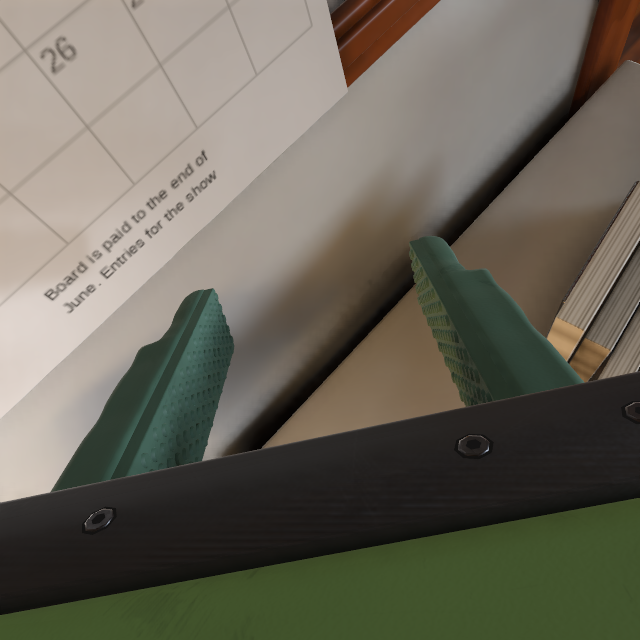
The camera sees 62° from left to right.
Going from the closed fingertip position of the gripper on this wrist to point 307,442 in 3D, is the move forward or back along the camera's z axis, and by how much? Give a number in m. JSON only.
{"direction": "back", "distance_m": 0.109}

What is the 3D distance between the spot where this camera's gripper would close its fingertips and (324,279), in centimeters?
26.1

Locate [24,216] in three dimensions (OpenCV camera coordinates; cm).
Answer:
(-11.2, -3.9, 20.4)

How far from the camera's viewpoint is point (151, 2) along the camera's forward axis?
0.192 metres

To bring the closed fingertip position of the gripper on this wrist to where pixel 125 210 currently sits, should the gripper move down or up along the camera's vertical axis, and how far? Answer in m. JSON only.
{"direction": "up", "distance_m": 0.040}

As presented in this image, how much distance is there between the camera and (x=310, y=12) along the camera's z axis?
0.800 feet

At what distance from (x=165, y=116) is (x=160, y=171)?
0.024 metres

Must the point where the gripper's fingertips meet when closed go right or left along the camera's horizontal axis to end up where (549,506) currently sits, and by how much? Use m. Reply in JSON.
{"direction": "right", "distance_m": 0.025}

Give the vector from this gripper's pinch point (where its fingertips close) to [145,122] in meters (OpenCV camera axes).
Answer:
(-0.070, -0.072, 0.031)

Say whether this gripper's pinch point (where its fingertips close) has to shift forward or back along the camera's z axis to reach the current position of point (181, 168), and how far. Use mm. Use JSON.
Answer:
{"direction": "forward", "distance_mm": 57}

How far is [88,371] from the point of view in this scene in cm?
30.7

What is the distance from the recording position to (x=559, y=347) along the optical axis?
1.028 ft

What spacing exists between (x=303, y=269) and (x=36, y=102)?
0.805ft

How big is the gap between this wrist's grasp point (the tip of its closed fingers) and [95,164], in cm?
10.6

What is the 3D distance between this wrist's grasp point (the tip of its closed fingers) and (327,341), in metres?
0.339

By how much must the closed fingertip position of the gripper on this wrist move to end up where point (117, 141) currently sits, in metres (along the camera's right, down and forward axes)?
(-0.080, -0.063, 0.027)

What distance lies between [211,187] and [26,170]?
8.6cm

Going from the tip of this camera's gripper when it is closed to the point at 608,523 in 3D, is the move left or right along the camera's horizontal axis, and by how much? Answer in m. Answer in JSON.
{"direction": "right", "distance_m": 0.029}

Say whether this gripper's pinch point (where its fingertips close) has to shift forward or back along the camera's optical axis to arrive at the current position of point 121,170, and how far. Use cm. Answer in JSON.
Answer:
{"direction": "forward", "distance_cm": 3.6}

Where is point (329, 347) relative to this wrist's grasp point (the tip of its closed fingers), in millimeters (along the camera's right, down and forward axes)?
(10, 36, 350)
